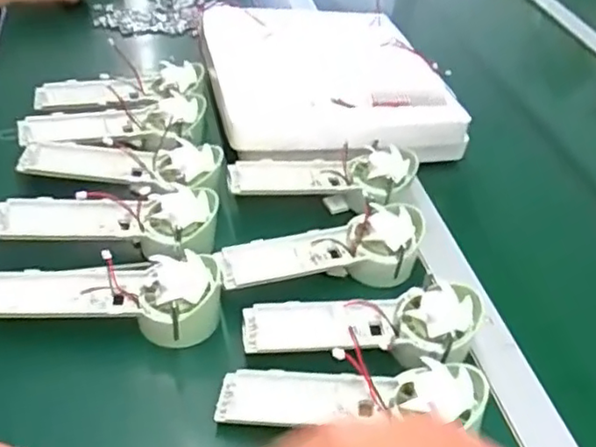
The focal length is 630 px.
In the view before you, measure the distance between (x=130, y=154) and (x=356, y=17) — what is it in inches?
13.45

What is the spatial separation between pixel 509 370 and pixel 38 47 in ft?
2.334

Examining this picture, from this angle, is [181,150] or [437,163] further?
[437,163]

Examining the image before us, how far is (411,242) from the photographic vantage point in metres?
0.520

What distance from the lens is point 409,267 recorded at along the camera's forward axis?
525 millimetres

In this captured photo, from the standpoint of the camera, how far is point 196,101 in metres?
0.644

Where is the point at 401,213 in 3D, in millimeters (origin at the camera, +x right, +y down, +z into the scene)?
(88, -8, 532)

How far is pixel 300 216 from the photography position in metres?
0.609

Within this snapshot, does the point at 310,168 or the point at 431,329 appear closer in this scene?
the point at 431,329

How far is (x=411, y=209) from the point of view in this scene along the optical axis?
0.532m

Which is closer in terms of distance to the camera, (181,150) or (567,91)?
(181,150)

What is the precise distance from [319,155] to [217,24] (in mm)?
242

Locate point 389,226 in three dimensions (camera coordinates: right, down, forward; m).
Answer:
(0.077, 0.003, 0.523)

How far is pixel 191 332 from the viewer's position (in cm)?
46.3

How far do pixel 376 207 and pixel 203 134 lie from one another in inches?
7.65

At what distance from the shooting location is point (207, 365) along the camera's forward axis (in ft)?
1.524

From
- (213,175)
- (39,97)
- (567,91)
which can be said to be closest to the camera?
(213,175)

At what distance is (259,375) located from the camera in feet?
1.434

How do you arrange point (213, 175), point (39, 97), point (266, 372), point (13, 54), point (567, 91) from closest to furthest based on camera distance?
1. point (266, 372)
2. point (213, 175)
3. point (39, 97)
4. point (13, 54)
5. point (567, 91)

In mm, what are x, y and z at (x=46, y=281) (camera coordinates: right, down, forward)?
(-190, 44, 478)

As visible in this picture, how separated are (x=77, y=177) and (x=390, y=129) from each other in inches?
11.64

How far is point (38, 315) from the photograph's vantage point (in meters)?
0.454

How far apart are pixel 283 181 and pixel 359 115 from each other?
98mm
